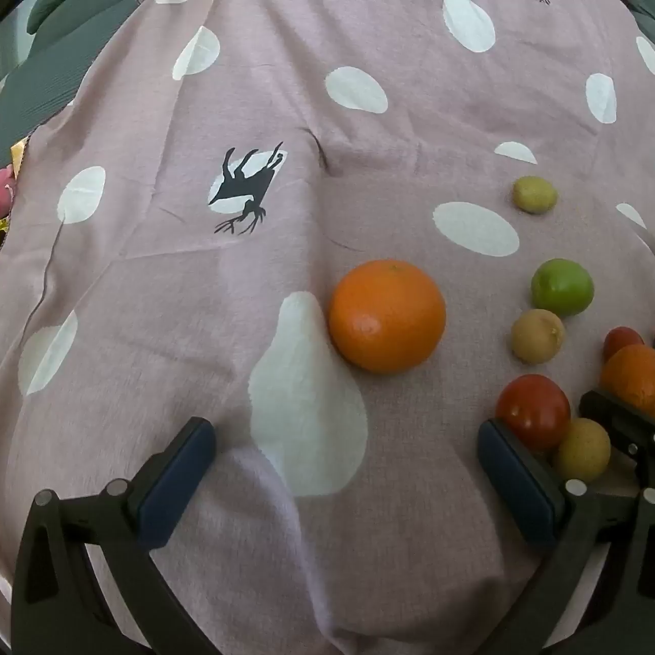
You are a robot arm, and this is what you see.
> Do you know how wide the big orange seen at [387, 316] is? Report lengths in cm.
4.4 centimetres
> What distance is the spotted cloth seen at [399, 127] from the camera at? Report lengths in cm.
23.2 centimetres
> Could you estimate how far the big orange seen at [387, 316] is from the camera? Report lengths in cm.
10.3 centimetres
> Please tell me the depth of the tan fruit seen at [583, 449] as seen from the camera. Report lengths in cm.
8.7 centimetres
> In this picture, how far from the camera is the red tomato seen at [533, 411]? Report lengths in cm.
9.2 centimetres
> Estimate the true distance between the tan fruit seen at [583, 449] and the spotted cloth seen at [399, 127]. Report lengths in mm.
272 millimetres
